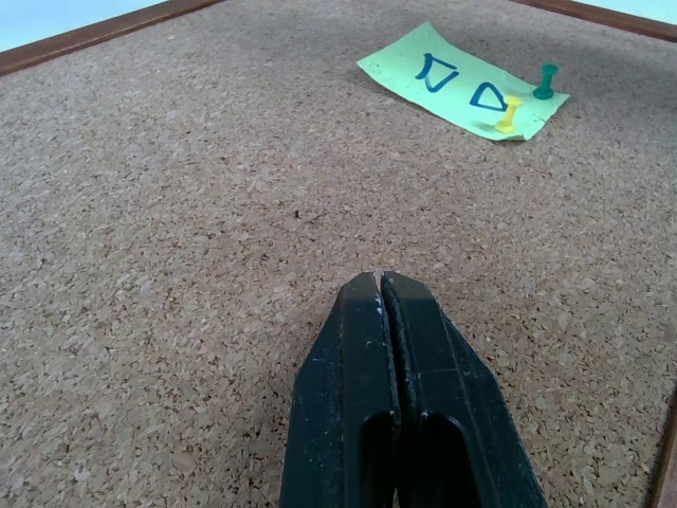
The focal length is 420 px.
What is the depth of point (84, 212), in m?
0.125
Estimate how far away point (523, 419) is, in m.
0.090
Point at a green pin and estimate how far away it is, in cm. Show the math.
Pixel: (547, 80)
Edge pixels: (540, 99), (553, 64)
Size in the image = √((553 - 540)² + (99 - 64)²) = 37 px
Physical size ≈ 1.6 cm
Distance from the camera = focal length × physical size / size in the image = 420 × 1.6 / 37 = 18.2 cm
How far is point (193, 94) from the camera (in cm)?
16.9
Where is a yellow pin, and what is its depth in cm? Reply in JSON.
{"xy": [509, 115], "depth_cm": 16.5}
